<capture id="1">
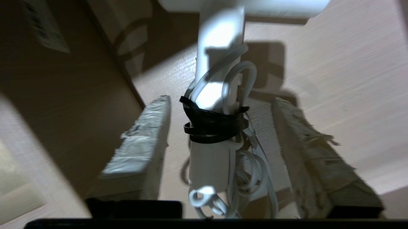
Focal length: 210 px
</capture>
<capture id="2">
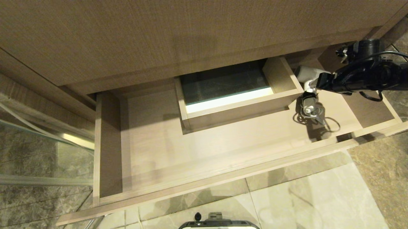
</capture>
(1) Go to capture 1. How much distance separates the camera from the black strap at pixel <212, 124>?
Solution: Approximately 148 millimeters.
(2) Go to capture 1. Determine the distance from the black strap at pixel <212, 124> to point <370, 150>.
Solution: Approximately 171 millimeters.
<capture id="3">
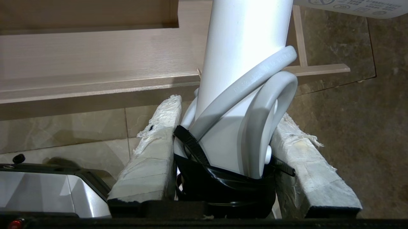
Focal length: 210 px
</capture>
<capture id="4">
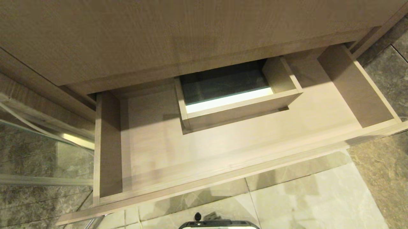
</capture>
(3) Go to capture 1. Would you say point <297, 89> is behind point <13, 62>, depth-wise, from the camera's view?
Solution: Yes.
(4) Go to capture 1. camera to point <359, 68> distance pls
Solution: Approximately 182 millimeters.
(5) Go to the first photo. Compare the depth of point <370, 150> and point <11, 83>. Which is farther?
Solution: Point <370, 150>.
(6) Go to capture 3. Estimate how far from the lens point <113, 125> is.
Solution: Approximately 682 millimeters.
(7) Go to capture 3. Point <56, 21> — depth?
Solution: Approximately 425 millimeters.
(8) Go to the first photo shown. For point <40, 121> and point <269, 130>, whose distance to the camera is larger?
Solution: Point <269, 130>.
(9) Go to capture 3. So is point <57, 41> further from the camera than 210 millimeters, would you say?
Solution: Yes.
